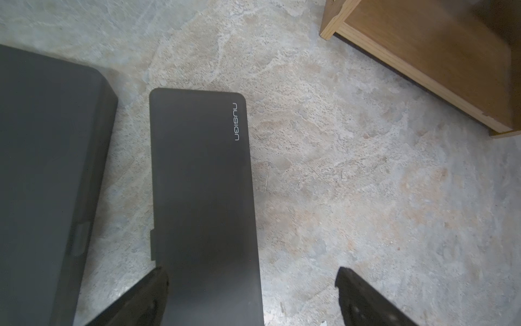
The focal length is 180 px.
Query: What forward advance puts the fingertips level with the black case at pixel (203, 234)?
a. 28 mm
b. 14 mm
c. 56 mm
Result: a. 28 mm
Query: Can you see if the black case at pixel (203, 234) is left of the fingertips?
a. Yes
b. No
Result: a. Yes
